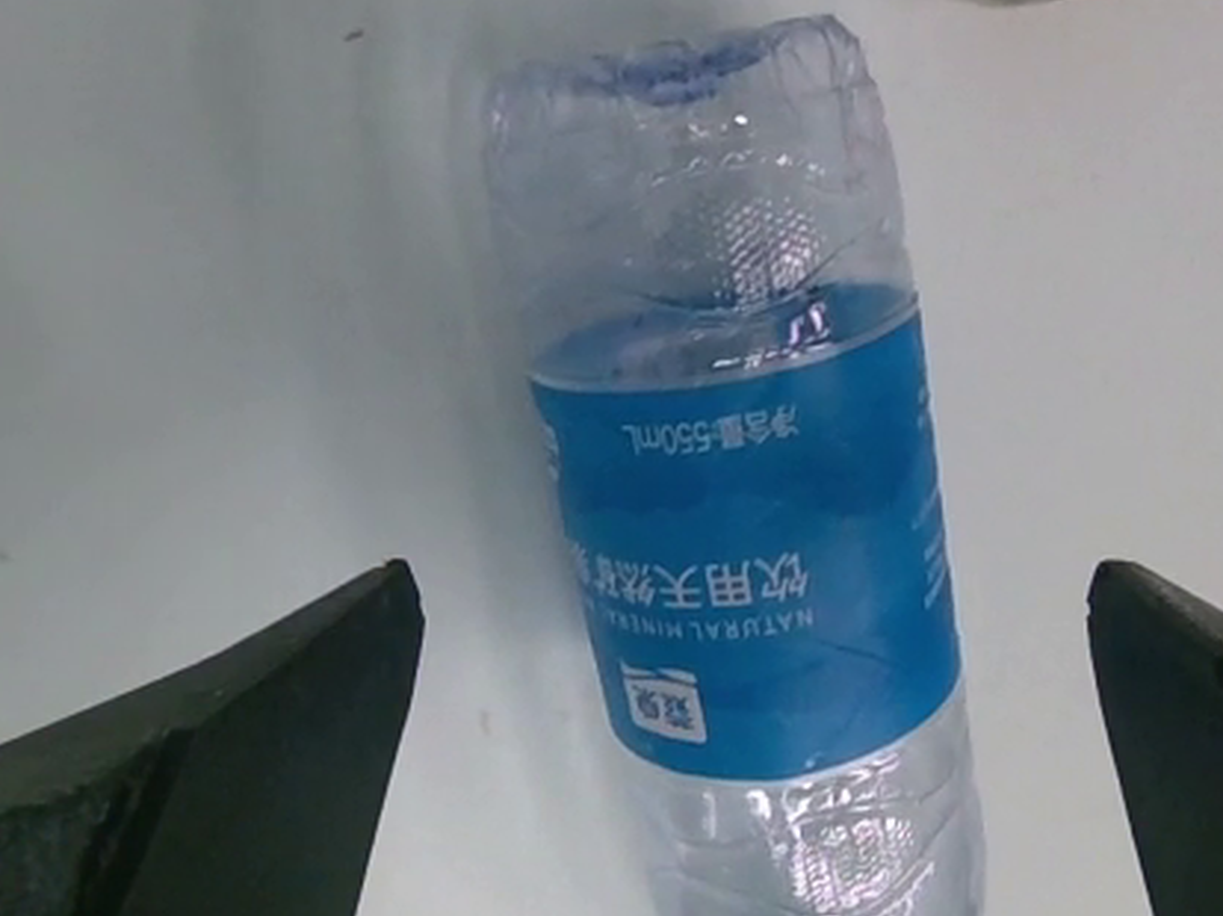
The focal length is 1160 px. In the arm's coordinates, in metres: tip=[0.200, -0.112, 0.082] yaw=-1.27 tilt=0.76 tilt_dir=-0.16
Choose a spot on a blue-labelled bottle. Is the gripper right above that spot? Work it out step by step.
Blue-labelled bottle: pixel (698, 193)
Spot straight below the gripper: (703, 552)
Gap right in the picture ~ 0.003 m
Gap up in the picture ~ 0.050 m
Picture right, in the arm's axes = (cos(yaw), sin(yaw)) = (cos(-1.27), sin(-1.27)) = (0.296, -0.955)
Picture up, in the arm's axes = (-sin(yaw), cos(yaw)) = (0.955, 0.296)
Move = gap right * picture right + gap up * picture up = 0.003 * (0.296, -0.955) + 0.050 * (0.955, 0.296) = (0.049, 0.012) m
New position = tip + move = (0.200, -0.112) + (0.049, 0.012) = (0.249, -0.100) m
Distance to move = sqrt(0.049**2 + 0.012**2) = 0.050 m
Lined up (within 0.02 m)? 0.050 >= 0.02, so no
